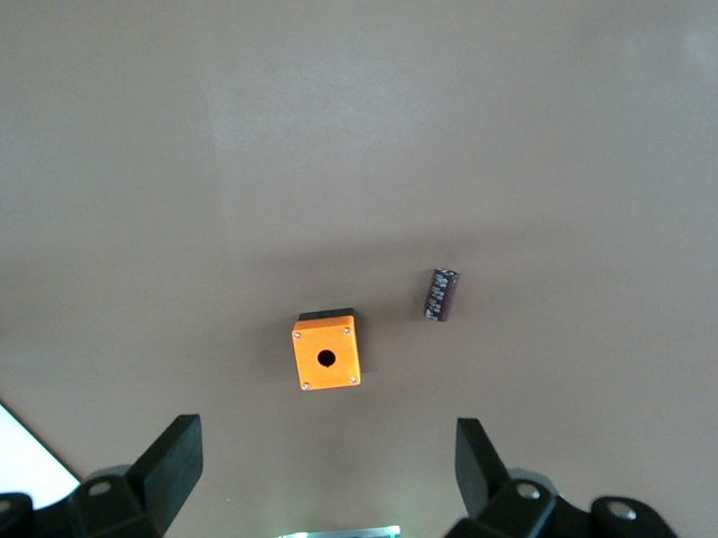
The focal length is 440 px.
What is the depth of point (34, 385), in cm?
59.0
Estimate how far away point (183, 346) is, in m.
0.576
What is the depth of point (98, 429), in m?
0.607
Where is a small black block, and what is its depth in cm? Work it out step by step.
Pixel: (441, 294)
Opposite edges: (434, 319), (447, 270)
Size in the image = √((447 - 434)² + (319 - 270)²) = 51 px
Actual size ≈ 6.4 cm
Distance from the camera = focal length × actual size / size in the image = 440 × 6.4 / 51 = 55.2 cm
